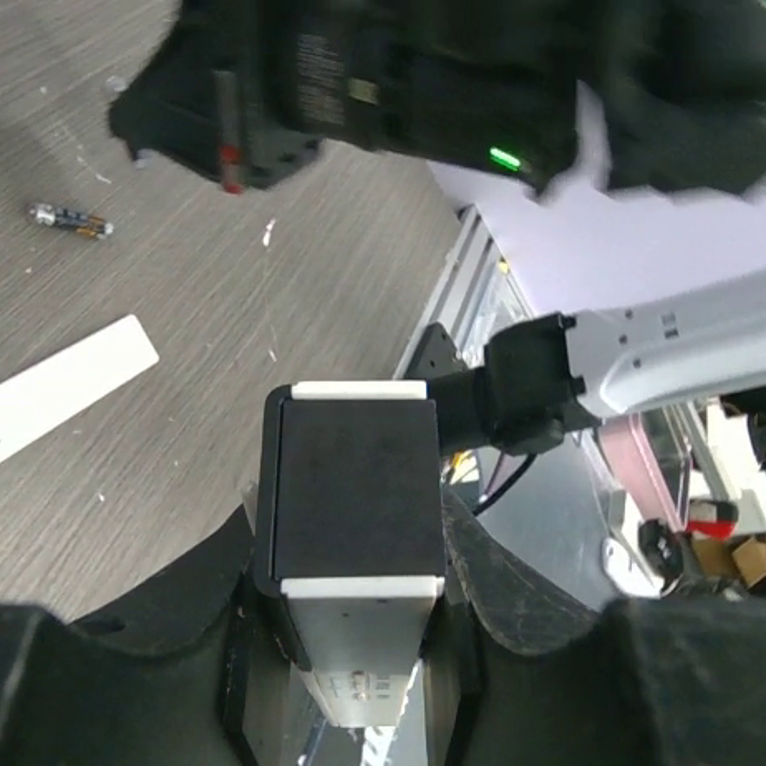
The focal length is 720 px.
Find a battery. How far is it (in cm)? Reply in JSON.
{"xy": [57, 216], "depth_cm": 35.0}
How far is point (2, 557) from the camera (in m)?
0.298
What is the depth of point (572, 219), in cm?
76.5
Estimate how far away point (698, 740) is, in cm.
3.0
